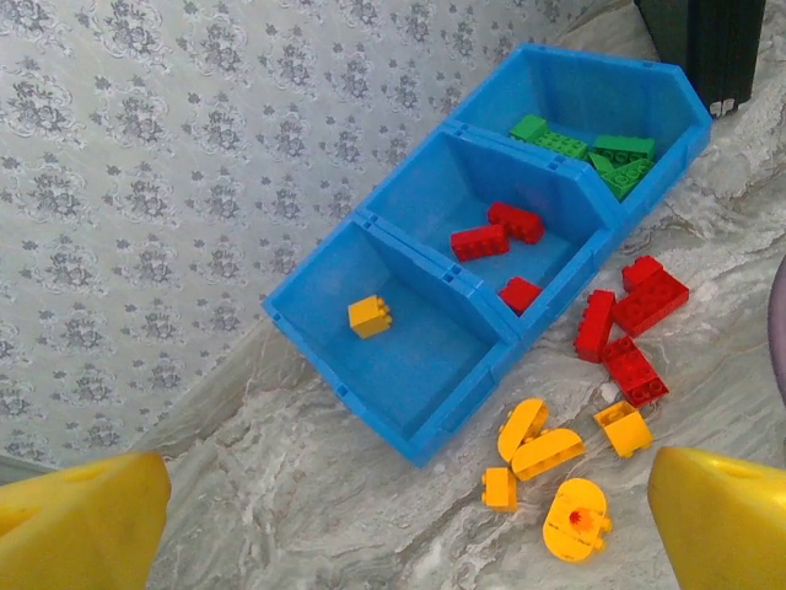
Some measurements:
Judging by the image, which way, down or up, should the orange-yellow studded plastic brick at (577, 519) go to reach the orange lego at (525, 423)?
Answer:
Up
Would you say my fingertips are to the left of the orange-yellow studded plastic brick at (577, 519)? Write 1 for yes and 0 for no.
Answer:
1
Which side should the gripper move toward to decrease its distance from the orange lego at (525, 423)?
Answer:
Right
